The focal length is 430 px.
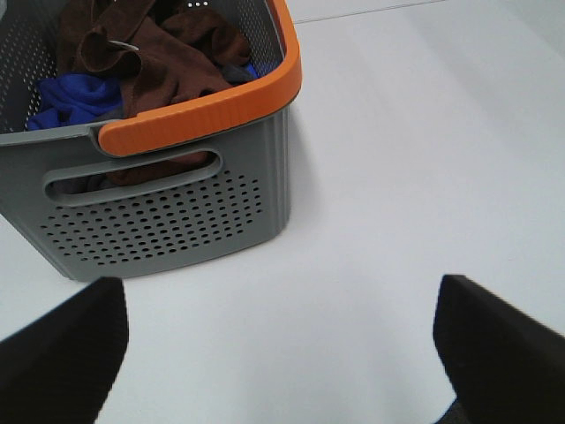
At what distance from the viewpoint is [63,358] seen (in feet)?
0.287

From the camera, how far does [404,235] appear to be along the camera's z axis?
1.419ft

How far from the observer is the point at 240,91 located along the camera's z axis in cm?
27.6

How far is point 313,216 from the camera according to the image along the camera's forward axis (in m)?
0.454

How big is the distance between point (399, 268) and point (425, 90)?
279mm

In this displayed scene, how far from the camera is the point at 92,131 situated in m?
0.265

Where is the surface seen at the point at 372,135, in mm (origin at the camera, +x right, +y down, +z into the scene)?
(112, -69, 529)

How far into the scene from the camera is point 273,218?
407 mm

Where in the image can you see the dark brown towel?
[163, 53]

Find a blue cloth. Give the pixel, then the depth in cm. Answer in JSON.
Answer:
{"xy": [75, 98], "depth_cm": 45.5}

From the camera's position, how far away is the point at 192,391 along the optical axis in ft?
1.147

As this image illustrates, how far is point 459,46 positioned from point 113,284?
655 millimetres

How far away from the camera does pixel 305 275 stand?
1.346 ft

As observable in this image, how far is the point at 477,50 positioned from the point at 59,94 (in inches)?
21.70

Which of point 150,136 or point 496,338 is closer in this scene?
point 496,338

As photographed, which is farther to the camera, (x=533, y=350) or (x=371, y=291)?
(x=371, y=291)

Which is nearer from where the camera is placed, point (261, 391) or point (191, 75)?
point (261, 391)

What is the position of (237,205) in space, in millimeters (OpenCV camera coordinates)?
(-37, 11, 369)

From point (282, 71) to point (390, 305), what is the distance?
0.738 ft
